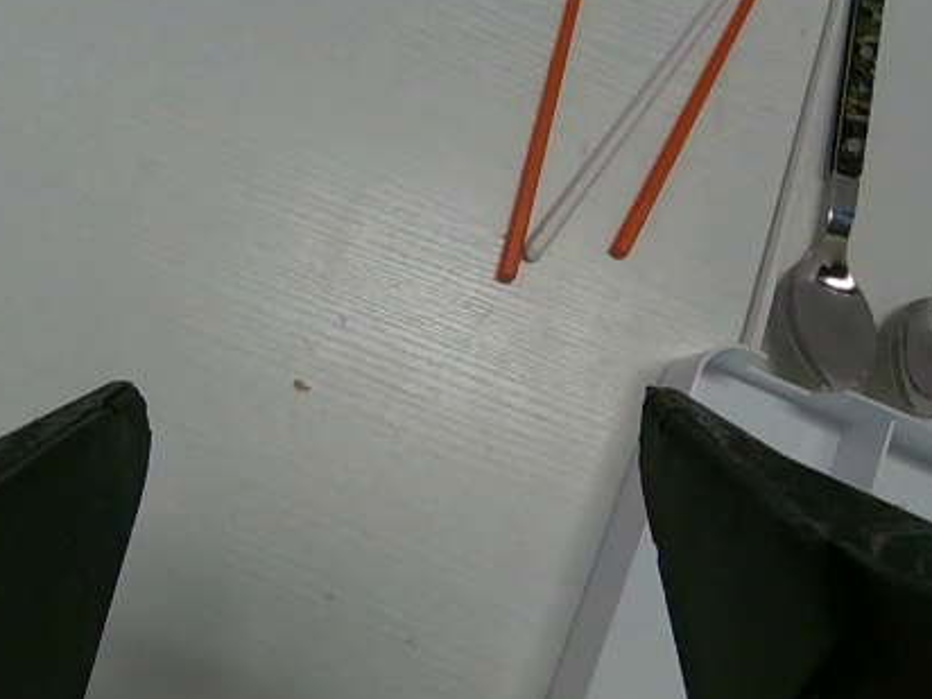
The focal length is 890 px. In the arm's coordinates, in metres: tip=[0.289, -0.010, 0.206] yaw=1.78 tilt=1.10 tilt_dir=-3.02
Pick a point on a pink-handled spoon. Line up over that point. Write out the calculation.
Pink-handled spoon: at (928, 351)
Going straight down, the gripper lands at: (326, 455)
Offset right in the image ≈ 0.241 m
Offset up in the image ≈ 0.043 m
Image right, in the arm's axes = (cos(yaw), sin(yaw)) = (cos(1.78), sin(1.78)) = (-0.208, 0.978)
Image up, in the arm's axes = (-sin(yaw), cos(yaw)) = (-0.978, -0.208)
Move = offset right × image right + offset up × image up = 0.241 × (-0.208, 0.978) + 0.043 × (-0.978, -0.208) = (-0.092, 0.227) m
Target = tip + move = (0.289, -0.010) + (-0.092, 0.227) = (0.197, 0.217) m
Length of the move = √((-0.092)² + 0.227²) = 0.245 m
Already lined up (within 0.02 m)? 0.245 ≥ 0.02, so no
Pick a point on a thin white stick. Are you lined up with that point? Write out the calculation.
Thin white stick: at (623, 127)
Going straight down, the gripper lands at: (326, 455)
Offset right in the image ≈ 0.121 m
Offset up in the image ≈ 0.139 m
Image right, in the arm's axes = (cos(yaw), sin(yaw)) = (cos(1.78), sin(1.78)) = (-0.208, 0.978)
Image up, in the arm's axes = (-sin(yaw), cos(yaw)) = (-0.978, -0.208)
Move = offset right × image right + offset up × image up = 0.121 × (-0.208, 0.978) + 0.139 × (-0.978, -0.208) = (-0.161, 0.089) m
Target = tip + move = (0.289, -0.010) + (-0.161, 0.089) = (0.128, 0.079) m
Length of the move = √((-0.161)² + 0.089²) = 0.184 m
Lined up (within 0.02 m)? 0.184 ≥ 0.02, so no
